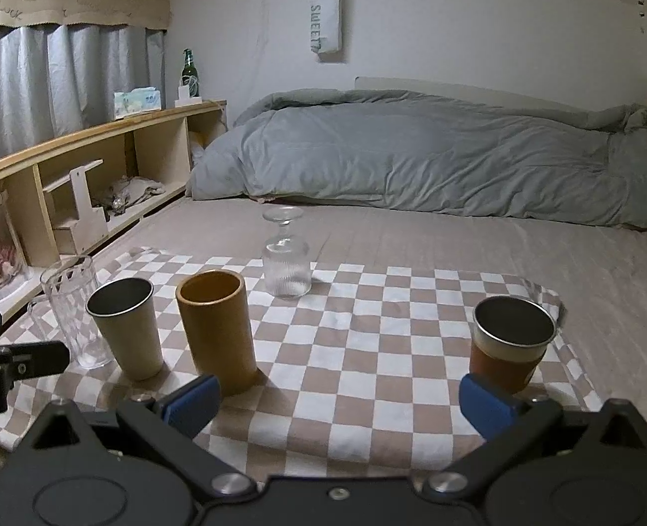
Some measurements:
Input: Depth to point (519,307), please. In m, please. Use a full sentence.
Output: The camera sees point (519,307) at a depth of 0.332 m.
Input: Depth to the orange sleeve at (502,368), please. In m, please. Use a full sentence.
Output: The camera sees the orange sleeve at (502,368) at a depth of 0.294 m.
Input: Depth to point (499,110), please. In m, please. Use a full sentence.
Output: The camera sees point (499,110) at a depth of 1.221 m.
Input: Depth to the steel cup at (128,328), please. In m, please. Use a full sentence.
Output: The camera sees the steel cup at (128,328) at a depth of 0.347 m.
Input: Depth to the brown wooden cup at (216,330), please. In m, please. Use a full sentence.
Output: The camera sees the brown wooden cup at (216,330) at a depth of 0.335 m.
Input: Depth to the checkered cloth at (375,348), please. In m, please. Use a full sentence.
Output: The camera sees the checkered cloth at (375,348) at a depth of 0.437 m.
